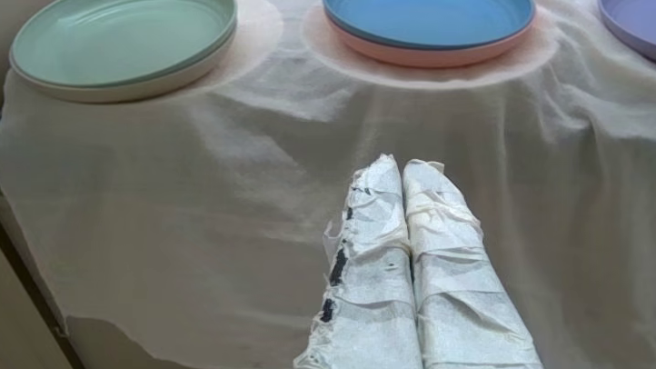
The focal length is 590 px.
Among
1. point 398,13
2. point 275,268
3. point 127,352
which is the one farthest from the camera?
point 127,352

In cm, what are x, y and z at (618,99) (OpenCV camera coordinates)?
(24.1, -7.0, 48.4)

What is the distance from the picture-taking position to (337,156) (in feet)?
1.55

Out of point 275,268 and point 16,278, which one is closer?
point 275,268

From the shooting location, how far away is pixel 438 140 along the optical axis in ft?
1.53

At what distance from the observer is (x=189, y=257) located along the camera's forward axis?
0.47 metres

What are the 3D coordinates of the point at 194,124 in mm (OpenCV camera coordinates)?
(-102, -46, 467)

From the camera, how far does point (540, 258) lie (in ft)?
1.67

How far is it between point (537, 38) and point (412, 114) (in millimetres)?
149

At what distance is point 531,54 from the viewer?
1.644 feet

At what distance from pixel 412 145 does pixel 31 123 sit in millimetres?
303

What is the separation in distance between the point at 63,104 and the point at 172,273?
0.16 metres

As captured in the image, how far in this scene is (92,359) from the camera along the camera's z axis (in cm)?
67.1

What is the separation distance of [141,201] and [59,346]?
263 mm

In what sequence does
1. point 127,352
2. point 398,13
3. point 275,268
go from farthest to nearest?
point 127,352 → point 398,13 → point 275,268

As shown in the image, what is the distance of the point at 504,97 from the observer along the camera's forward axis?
0.47 m

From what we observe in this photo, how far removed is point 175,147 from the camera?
465mm

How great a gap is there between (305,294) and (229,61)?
20.8cm

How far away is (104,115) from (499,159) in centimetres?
31.2

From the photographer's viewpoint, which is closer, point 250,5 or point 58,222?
point 58,222

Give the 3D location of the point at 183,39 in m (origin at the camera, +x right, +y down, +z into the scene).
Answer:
(-0.125, -0.125, 0.527)

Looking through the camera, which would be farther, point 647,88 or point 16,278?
point 16,278

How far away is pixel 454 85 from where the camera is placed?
0.47 meters
